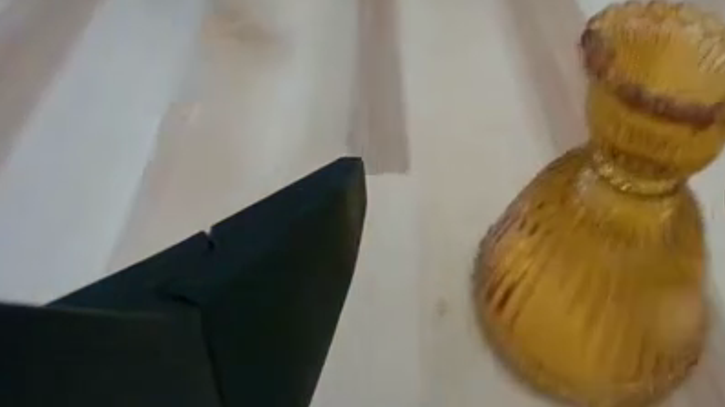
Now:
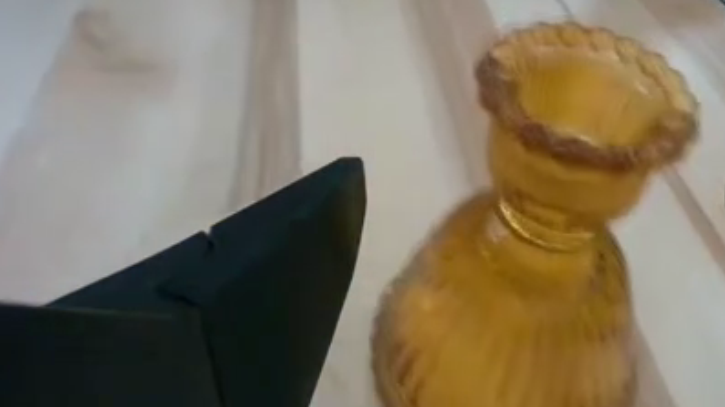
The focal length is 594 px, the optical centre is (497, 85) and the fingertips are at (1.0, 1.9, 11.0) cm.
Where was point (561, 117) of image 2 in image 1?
[651, 80]
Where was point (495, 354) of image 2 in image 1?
[584, 290]
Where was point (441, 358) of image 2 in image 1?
[534, 292]
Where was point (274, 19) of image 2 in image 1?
out of view
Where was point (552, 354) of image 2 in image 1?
[634, 292]
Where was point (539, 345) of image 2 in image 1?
[623, 283]
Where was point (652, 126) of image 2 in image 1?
out of view
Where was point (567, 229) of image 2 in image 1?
[653, 178]
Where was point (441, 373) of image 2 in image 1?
[534, 305]
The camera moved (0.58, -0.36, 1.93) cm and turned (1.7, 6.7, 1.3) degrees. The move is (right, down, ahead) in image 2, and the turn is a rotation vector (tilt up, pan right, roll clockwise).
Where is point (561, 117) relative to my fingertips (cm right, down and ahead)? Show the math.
In image 1: (651, 80)
Lens distortion: small
With the camera's turn undone = (651, 80) rotated by (-1.7, -6.7, -1.3) degrees = (579, 95)
Shift in y = 95 - 117 = -22 px
Pixels from centre = 95 - 85 = 10 px
Depth = (focal length * move down - pixels from centre * move ahead) / shift = (594 * (-0.36) - 10 * 1.93) / (-22) = (-213.84 - 19.3) / (-22) = -233.14 / (-22) = 10.6 cm
Right of the camera = (x - centre x) * depth / focal length = (561 - 497) * 10.6 / 594 = 1.1 cm
Down from the camera = (y - centre y) * depth / focal length = (117 - 85) * 10.6 / 594 = 0.6 cm
Offset = (right, down, depth) - fingertips = (1.1, 0.6, 10.6) - (1.0, 1.9, 11.0) = (0.1, -1.3, -0.4) cm
Between the fingers? maybe
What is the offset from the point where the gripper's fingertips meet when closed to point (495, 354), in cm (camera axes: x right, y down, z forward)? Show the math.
In image 1: (584, 290)
Lens distortion: small
With the camera's turn undone = (584, 290) rotated by (-1.7, -6.7, -1.3) degrees = (519, 306)
Shift in y = 306 - 354 = -48 px
Pixels from centre = 306 - 85 = 221 px
Depth = (focal length * move down - pixels from centre * move ahead) / shift = (594 * (-0.36) - 221 * 1.93) / (-48) = (-213.84 - 426.53) / (-48) = -640.37 / (-48) = 13.3 cm
Right of the camera = (x - centre x) * depth / focal length = (495 - 497) * 13.3 / 594 = 0.0 cm
Down from the camera = (y - centre y) * depth / focal length = (354 - 85) * 13.3 / 594 = 6.0 cm
Offset = (right, down, depth) - fingertips = (0.0, 6.0, 13.3) - (1.0, 1.9, 11.0) = (-1.0, 4.1, 2.3) cm
Between the fingers? no
